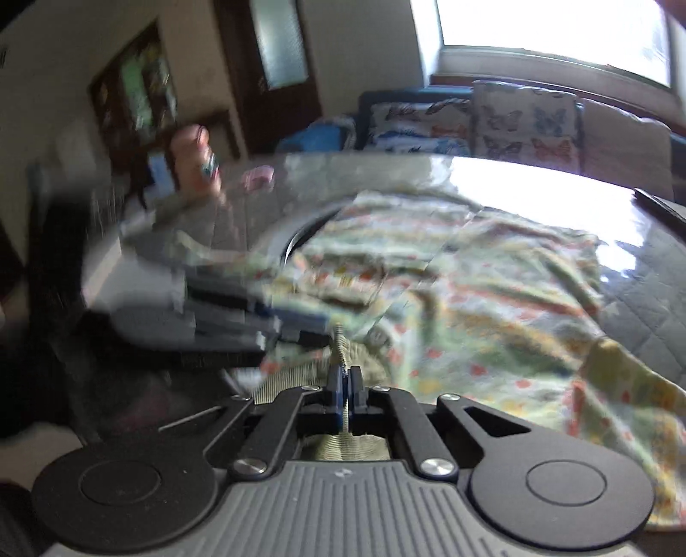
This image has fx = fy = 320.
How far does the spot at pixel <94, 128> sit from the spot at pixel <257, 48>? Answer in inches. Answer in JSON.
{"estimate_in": 126.0}
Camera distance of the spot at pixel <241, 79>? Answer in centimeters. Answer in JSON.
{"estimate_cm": 220.5}
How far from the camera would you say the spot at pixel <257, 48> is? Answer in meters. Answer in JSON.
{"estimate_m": 2.092}
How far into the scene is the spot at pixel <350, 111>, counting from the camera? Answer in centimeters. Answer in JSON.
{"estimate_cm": 194.4}
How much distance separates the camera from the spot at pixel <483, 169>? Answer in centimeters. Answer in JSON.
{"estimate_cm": 50.6}
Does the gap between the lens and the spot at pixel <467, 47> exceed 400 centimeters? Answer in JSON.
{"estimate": false}
